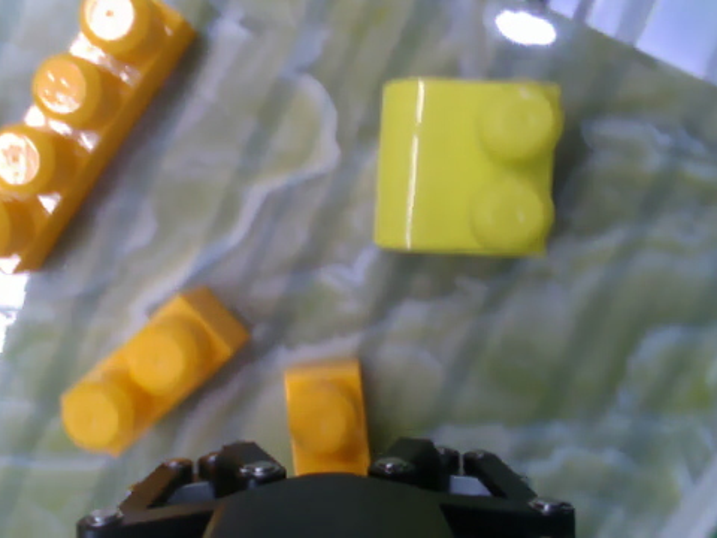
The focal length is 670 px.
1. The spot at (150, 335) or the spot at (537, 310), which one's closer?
I'd say the spot at (150, 335).
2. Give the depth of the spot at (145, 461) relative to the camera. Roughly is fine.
I'd say 29 cm.
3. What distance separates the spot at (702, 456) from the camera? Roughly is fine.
Close to 29 cm.
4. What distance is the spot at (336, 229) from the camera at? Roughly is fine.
Maybe 28 cm.
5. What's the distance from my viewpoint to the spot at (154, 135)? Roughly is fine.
Roughly 28 cm.
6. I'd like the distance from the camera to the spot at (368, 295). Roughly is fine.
I'd estimate 28 cm.
